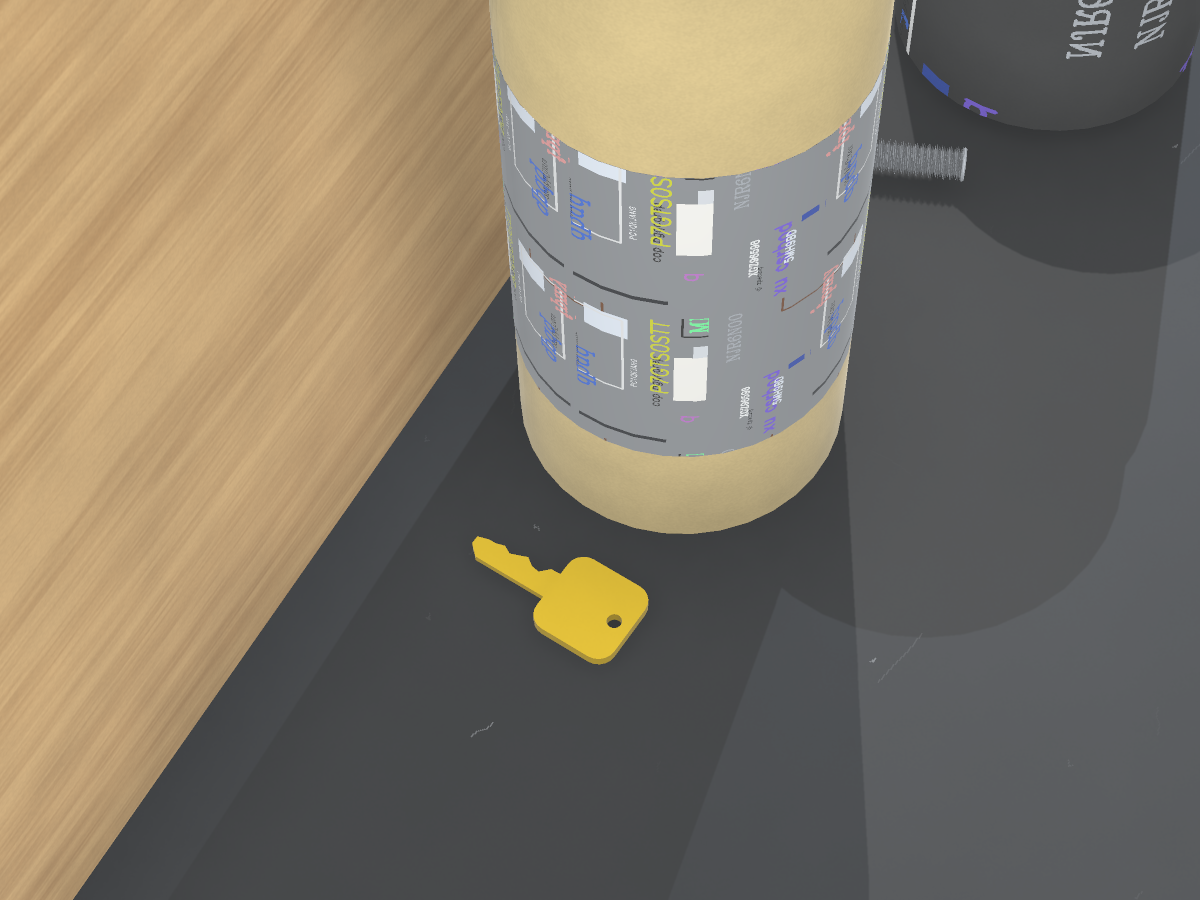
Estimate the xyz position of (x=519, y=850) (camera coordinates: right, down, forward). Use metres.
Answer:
(-0.020, 0.099, 0.623)

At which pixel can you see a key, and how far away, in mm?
(573, 600), 655 mm

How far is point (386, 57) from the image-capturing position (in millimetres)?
573

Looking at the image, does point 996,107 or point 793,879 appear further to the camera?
point 996,107

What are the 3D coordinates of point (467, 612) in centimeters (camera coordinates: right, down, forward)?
(-3.4, 4.2, 65.7)

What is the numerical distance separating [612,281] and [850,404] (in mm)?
134

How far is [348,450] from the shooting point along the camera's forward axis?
0.66 m

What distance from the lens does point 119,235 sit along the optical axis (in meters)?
0.49

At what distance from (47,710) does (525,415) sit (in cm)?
17.0

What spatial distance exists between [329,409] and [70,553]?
0.11 m

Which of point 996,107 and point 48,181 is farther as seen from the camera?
point 996,107

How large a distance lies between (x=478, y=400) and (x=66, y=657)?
0.17 metres

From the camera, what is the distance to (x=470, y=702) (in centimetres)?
64.4

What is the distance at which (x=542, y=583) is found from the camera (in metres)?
0.66

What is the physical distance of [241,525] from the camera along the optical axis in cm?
61.3

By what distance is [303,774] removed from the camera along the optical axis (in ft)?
2.08

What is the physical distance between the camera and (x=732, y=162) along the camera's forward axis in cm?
53.2

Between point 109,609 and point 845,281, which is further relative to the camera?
point 845,281
